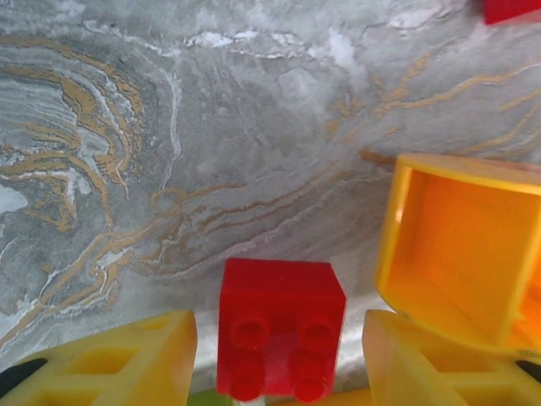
> From the camera's view, the small red brick at (281,339) is not on which side of the orange-yellow brick at (461,245): right or left?
Right.
> Scanning the photo from the right edge inward, does the small red brick at (281,339) show up earlier than the orange-yellow brick at (461,245)?
No.
